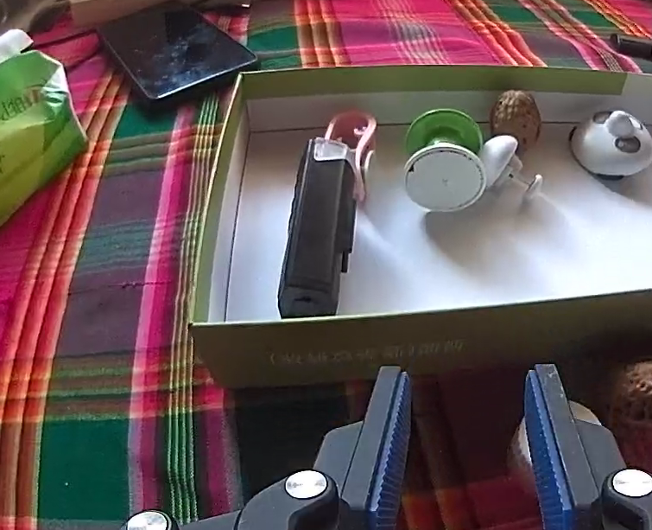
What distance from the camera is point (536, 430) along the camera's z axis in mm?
95

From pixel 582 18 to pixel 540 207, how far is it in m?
0.272

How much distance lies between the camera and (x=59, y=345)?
191 mm

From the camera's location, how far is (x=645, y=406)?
0.435ft

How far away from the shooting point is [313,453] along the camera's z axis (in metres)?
0.158

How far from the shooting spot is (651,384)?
5.21 inches

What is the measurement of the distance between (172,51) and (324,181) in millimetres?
204

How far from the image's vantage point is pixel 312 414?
0.167 metres

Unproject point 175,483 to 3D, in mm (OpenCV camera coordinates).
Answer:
(-51, 67, 154)

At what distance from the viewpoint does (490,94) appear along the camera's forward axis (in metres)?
0.251

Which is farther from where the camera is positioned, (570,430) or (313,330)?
(313,330)

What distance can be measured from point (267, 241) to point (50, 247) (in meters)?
0.107

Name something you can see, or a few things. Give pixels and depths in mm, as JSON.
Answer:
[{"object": "walnut", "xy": [648, 390], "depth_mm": 132}, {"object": "box", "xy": [466, 350], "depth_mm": 160}]

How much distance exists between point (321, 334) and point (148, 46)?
0.911ft

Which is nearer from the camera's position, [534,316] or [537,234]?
[534,316]

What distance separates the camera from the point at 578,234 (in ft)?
0.684

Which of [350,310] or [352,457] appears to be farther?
[350,310]

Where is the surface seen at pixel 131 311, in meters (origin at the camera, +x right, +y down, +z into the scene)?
(-0.077, 0.018, 0.200)
